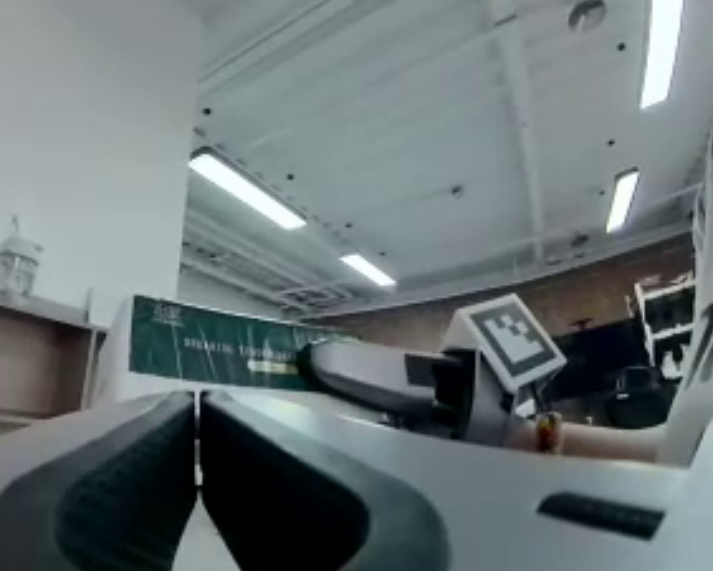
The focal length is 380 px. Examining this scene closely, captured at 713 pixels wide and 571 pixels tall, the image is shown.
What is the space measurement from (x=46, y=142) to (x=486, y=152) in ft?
10.189

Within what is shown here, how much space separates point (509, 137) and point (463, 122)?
484 millimetres

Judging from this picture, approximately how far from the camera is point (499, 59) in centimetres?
219.0

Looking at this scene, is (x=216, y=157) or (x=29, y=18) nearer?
(x=29, y=18)

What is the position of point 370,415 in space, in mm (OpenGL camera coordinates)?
(10, -75, -231)

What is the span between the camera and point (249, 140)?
8.255ft

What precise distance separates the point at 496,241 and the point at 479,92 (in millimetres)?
2618

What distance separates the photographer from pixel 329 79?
2.139 m

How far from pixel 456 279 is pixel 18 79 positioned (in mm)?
5320

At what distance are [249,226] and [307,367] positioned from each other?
12.132 ft

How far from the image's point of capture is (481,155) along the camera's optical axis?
3129 millimetres

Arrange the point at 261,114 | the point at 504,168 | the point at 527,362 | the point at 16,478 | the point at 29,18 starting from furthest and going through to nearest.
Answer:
the point at 504,168 → the point at 261,114 → the point at 29,18 → the point at 527,362 → the point at 16,478

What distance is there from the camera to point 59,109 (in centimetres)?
74.8

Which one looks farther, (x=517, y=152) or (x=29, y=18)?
(x=517, y=152)

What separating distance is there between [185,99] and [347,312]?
4.680 metres

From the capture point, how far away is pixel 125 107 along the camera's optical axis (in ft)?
3.222

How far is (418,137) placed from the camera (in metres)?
2.800

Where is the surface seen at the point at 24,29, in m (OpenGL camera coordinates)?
(-0.882, 0.727, -0.631)

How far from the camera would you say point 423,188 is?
3464 mm

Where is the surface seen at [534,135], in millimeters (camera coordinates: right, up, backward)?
(1274, 958, -2610)

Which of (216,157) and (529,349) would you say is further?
(216,157)

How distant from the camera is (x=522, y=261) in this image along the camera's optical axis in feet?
17.225

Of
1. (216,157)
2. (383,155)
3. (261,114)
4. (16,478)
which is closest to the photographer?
(16,478)
